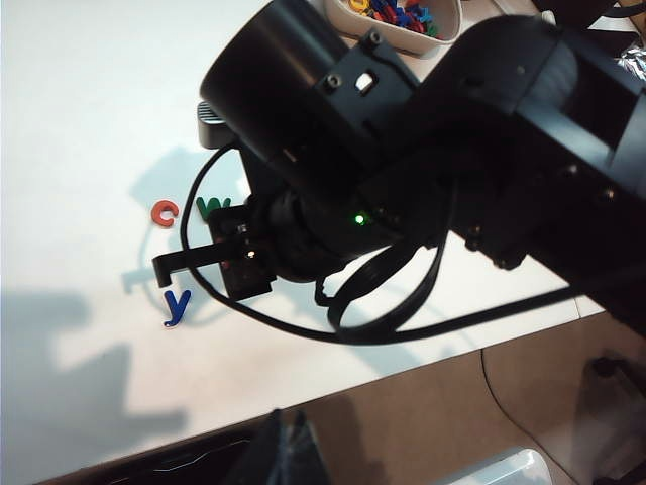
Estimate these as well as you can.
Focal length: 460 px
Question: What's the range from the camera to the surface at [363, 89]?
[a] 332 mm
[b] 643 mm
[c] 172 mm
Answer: c

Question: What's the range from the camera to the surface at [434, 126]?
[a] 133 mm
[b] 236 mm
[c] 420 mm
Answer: a

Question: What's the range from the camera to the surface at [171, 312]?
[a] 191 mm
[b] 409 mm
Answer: b

